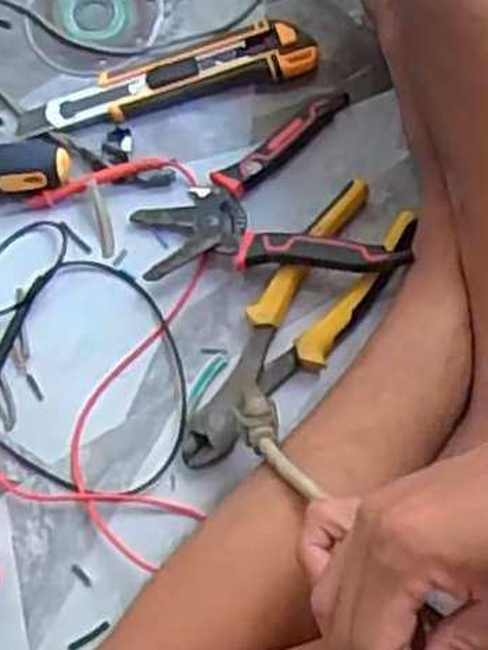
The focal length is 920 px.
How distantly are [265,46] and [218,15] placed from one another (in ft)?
0.164

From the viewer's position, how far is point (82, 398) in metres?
0.568

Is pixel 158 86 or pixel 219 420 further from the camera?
pixel 158 86

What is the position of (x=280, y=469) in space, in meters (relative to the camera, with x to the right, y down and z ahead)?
(0.019, 0.072, 0.464)

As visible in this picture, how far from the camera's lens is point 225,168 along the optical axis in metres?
0.588

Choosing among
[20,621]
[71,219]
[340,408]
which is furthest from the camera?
[71,219]

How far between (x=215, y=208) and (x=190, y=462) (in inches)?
6.24

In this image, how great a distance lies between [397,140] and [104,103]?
0.630 feet

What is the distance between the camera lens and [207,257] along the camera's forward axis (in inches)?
22.67

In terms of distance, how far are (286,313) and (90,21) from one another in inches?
9.75

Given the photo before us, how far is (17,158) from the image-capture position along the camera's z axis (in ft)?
1.917

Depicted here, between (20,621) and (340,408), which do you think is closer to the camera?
(340,408)

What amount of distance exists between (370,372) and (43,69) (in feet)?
1.028

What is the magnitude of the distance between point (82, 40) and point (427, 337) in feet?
1.040

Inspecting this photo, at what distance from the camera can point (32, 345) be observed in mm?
574

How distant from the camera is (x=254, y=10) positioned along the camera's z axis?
623 millimetres

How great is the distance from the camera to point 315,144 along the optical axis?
587mm

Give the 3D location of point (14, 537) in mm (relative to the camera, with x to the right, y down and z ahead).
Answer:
(-133, 123, 549)

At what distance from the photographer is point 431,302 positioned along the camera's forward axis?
51.0cm

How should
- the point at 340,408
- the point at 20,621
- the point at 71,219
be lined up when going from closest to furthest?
the point at 340,408, the point at 20,621, the point at 71,219

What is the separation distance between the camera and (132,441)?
22.00 inches

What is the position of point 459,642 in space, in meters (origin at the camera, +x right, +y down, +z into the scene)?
(0.079, 0.115, 0.334)

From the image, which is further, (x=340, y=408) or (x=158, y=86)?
(x=158, y=86)
